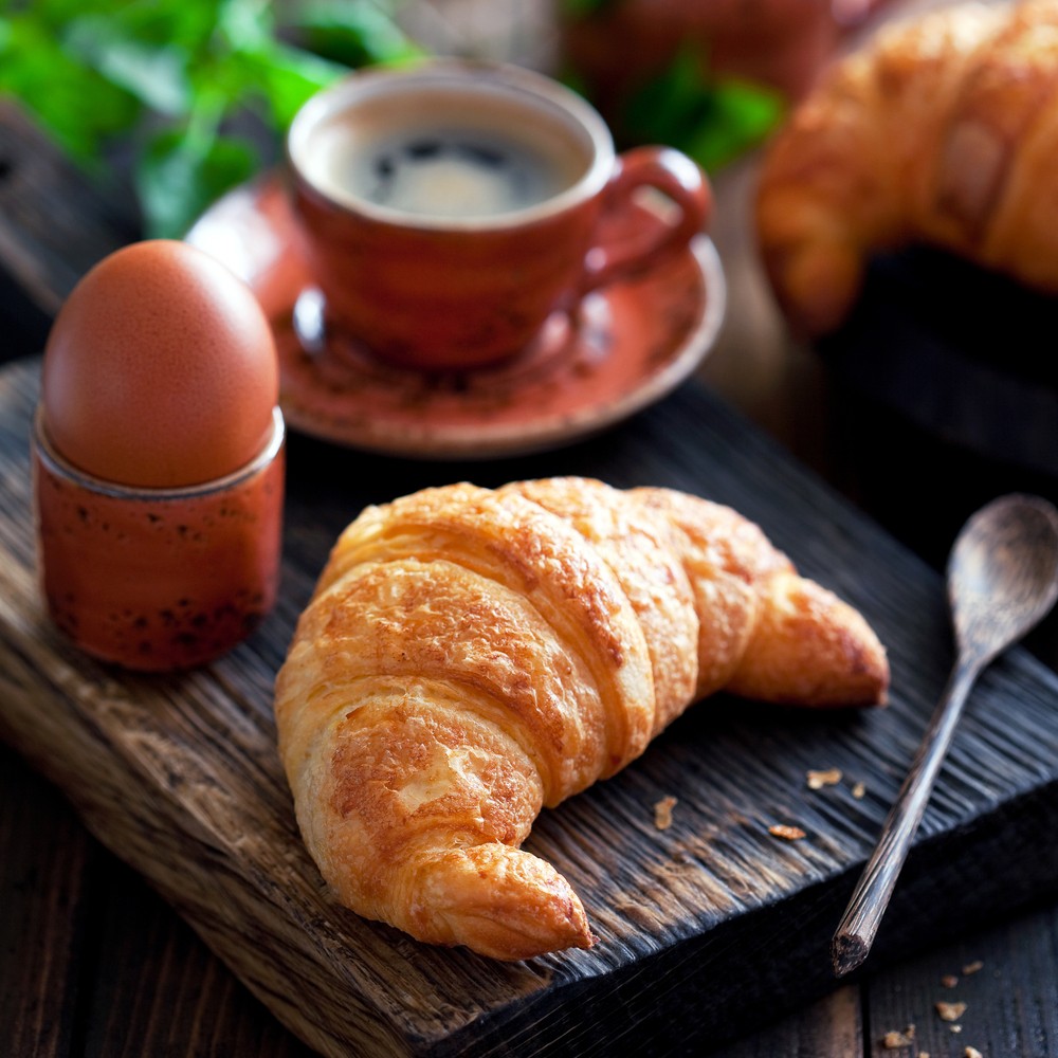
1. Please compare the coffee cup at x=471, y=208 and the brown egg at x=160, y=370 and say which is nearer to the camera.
The brown egg
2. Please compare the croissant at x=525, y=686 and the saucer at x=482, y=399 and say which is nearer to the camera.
The croissant
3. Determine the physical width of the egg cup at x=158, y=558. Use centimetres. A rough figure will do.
5 centimetres
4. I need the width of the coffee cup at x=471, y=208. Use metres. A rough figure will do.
0.07 metres
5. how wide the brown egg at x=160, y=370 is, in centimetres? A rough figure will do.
5 centimetres
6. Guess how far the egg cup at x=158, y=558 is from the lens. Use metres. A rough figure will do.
0.42 metres
